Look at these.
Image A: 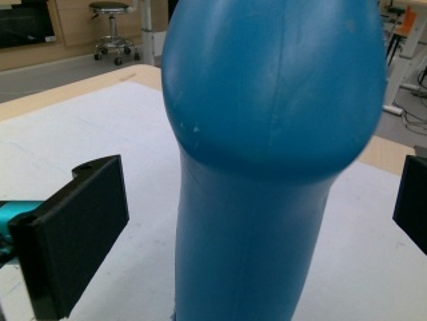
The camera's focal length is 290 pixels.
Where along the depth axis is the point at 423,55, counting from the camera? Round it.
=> 2.8 metres
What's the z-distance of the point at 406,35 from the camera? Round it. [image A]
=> 2.5 metres
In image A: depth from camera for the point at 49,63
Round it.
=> 2.4 metres
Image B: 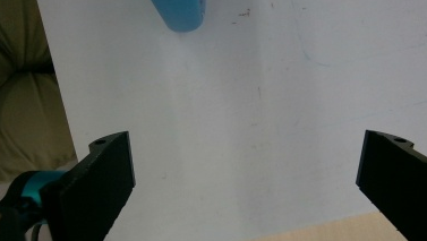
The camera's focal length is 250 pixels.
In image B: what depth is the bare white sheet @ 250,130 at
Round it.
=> 0.3 metres
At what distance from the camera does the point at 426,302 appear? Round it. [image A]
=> 0.2 metres
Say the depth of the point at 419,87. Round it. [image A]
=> 2.5 metres
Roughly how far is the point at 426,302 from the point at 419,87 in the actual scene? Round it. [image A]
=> 3.0 metres
